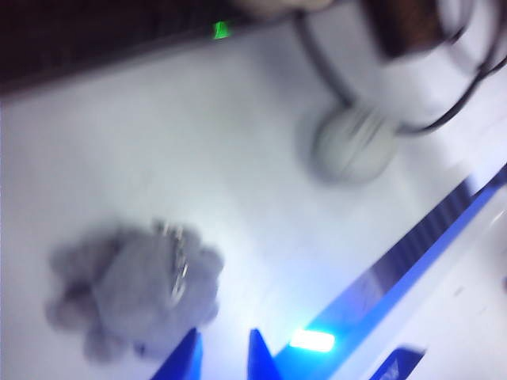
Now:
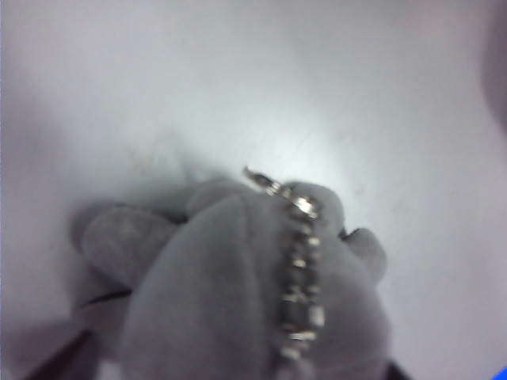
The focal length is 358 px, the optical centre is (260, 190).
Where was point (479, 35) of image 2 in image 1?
[290, 130]
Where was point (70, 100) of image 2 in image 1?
[100, 157]
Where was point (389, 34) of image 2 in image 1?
[247, 130]
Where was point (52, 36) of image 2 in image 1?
[92, 129]
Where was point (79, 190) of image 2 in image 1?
[102, 199]
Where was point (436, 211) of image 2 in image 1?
[279, 213]
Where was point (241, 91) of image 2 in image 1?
[179, 154]
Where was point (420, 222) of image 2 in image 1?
[272, 219]
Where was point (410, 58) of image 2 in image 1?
[258, 140]
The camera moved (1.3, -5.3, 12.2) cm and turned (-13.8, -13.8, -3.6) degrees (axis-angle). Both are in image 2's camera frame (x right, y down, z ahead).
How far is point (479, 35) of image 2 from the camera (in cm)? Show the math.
Match in image 1: (290, 130)
Lens distortion: small
Without the rotation = (290, 130) rotated by (13.8, 13.8, 3.6) degrees = (394, 34)
Parallax in x = 394 - 479 = -85 px
Pixels from centre = 394 - 260 = 134 px
Depth = (focal length × move right - pixels from centre × move ahead) / parallax = (358 × 1.3 - 134 × 12.2) / (-85) = (465.4 - 1634.8) / (-85) = -1169.4 / (-85) = 13.8 cm
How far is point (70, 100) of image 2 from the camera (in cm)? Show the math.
Match in image 1: (100, 157)
Lens distortion: small
Without the rotation = (100, 157) rotated by (13.8, 13.8, 3.6) degrees = (195, 65)
Parallax in x = 195 - 70 = 125 px
Pixels from centre = 195 - 260 = -65 px
Depth = (focal length × move right - pixels from centre × move ahead) / parallax = (358 × 1.3 - (-65) × 12.2) / 125 = (465.4 - (-793)) / 125 = 1258.4 / 125 = 10.1 cm
